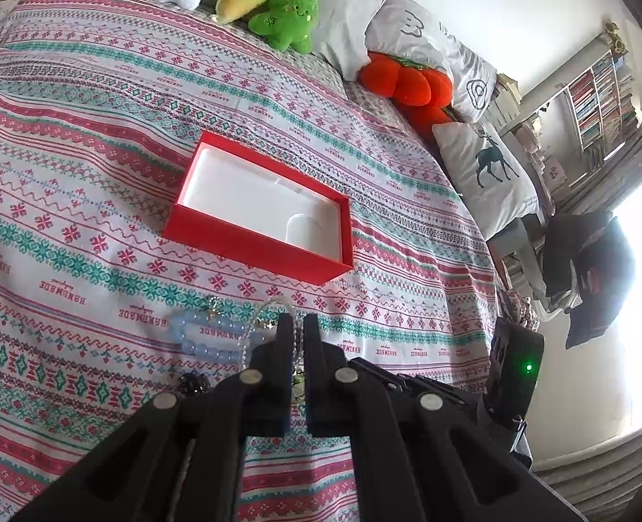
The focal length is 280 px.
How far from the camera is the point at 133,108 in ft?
0.691

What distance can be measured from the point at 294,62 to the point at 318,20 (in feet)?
0.572

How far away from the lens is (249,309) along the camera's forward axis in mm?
240

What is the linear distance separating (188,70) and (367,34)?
2.242 ft

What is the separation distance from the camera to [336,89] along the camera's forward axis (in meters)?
0.561

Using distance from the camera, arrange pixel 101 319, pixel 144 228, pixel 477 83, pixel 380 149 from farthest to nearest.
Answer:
pixel 477 83
pixel 380 149
pixel 144 228
pixel 101 319

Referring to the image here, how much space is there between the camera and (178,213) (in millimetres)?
186

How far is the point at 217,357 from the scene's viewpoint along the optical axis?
0.665 ft

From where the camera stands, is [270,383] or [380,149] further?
[380,149]

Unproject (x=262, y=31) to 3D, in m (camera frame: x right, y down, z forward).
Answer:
(-0.114, -0.501, 0.439)

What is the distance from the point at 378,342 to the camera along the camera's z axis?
1.081ft

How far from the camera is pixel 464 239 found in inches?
20.86

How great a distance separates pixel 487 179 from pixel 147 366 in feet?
2.945

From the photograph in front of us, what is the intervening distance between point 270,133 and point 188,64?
0.171m

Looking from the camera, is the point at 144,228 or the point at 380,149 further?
the point at 380,149

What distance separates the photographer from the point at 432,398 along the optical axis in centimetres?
6.9

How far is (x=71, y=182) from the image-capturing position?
152 mm

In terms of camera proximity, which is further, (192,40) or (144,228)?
(192,40)

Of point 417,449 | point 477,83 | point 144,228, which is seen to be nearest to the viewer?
point 417,449

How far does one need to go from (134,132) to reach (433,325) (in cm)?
48.0

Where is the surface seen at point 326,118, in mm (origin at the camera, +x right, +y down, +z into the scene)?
(13, -241, 426)

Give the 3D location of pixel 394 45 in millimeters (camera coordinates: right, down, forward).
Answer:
(258, -692, 673)

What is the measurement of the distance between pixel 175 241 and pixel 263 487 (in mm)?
227
